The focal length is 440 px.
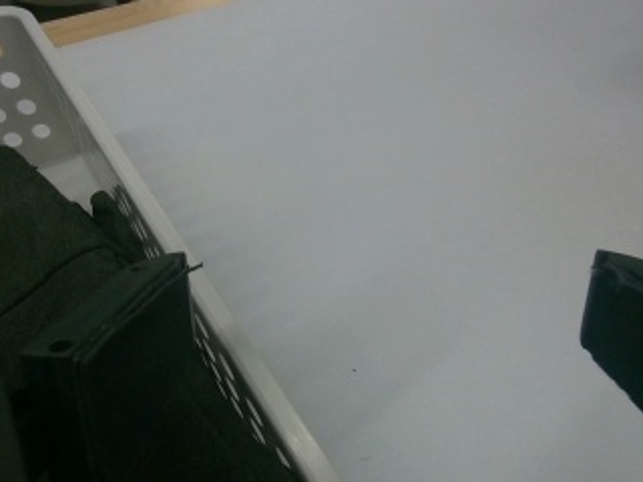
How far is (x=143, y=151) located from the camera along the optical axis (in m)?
0.285

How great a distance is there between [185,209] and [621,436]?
0.786ft

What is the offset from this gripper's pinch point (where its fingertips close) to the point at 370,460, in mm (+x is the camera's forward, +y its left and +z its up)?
(58, -3, -79)

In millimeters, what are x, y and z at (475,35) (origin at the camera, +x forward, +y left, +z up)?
(382, -138, 185)

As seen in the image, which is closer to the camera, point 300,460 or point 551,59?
point 300,460

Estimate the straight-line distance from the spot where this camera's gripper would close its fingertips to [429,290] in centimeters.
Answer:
11.4

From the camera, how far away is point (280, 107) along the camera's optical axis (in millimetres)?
314

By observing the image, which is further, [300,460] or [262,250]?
[262,250]

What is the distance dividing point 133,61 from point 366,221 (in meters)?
0.240

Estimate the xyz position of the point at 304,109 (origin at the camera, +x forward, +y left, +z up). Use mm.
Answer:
(313, 12, 94)

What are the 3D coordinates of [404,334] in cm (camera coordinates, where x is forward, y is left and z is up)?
(20.4, -4.0, -4.4)

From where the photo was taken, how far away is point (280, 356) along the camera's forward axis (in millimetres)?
198

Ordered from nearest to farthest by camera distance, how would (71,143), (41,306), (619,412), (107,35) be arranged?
(41,306) < (619,412) < (71,143) < (107,35)

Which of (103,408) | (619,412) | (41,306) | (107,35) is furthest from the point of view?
(107,35)

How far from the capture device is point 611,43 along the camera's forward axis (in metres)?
0.378

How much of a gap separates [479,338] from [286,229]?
0.115 meters

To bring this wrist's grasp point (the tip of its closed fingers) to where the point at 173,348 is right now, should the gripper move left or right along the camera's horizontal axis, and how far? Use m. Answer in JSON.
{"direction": "left", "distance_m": 0.045}

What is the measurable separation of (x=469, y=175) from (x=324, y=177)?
0.091 meters

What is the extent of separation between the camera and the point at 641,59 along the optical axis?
36.1 cm

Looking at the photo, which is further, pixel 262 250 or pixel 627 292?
pixel 262 250

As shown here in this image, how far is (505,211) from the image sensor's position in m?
0.252

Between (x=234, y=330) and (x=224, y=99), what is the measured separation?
0.246 metres

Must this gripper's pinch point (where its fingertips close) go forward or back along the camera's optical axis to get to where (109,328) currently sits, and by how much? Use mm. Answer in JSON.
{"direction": "back", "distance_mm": 45}

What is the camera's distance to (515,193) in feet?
0.856

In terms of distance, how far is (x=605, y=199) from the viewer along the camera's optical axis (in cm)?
25.7

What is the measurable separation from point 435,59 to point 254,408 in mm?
331

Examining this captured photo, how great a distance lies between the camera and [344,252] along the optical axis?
0.234m
